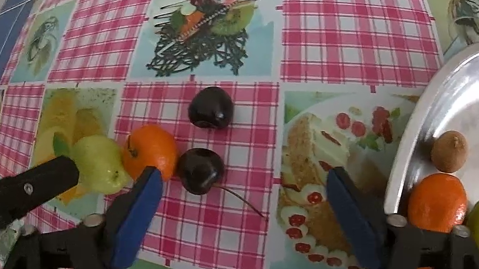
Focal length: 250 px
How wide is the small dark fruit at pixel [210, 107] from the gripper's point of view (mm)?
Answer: 26 mm
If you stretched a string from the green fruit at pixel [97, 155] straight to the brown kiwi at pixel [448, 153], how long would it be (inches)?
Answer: 8.0 in
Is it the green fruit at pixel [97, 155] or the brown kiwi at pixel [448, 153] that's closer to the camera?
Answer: the brown kiwi
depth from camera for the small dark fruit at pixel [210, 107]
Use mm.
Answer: 141 mm
